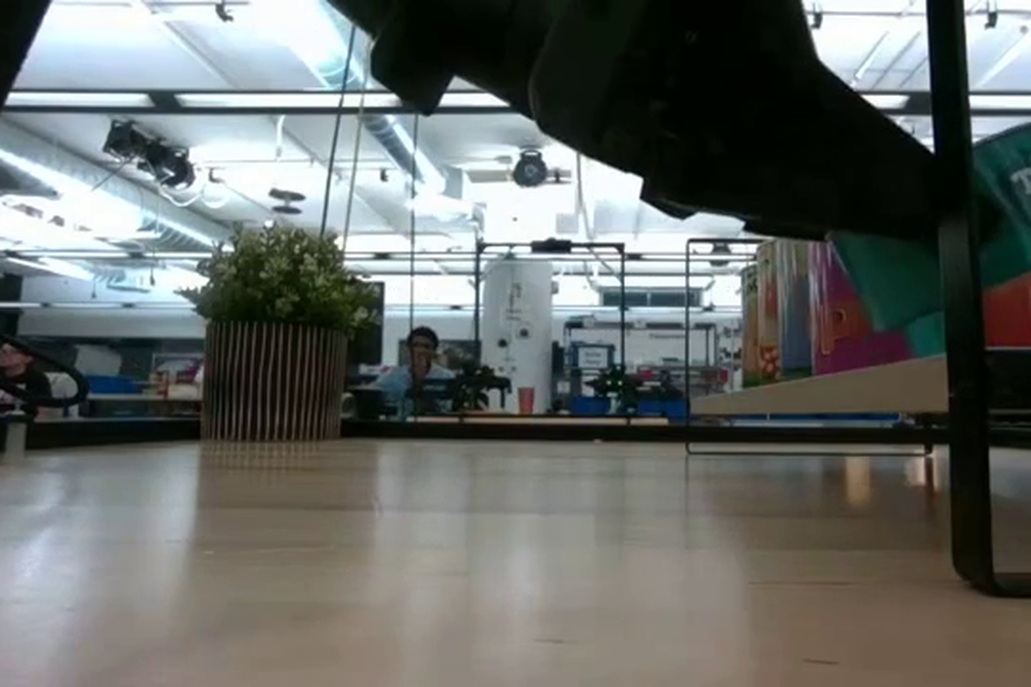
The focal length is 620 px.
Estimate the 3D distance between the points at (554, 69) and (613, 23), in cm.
1.5
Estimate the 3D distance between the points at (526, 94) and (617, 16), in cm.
2.5
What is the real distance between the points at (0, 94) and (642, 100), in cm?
41.4
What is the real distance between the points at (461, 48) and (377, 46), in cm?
3.6
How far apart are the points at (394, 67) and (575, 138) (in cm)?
14.3
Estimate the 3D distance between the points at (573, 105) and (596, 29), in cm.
1.5
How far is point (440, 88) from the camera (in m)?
0.262
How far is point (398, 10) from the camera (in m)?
0.233
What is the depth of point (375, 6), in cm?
25.3
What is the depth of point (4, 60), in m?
0.362
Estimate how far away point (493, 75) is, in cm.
22.4
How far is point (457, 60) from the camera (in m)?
0.231
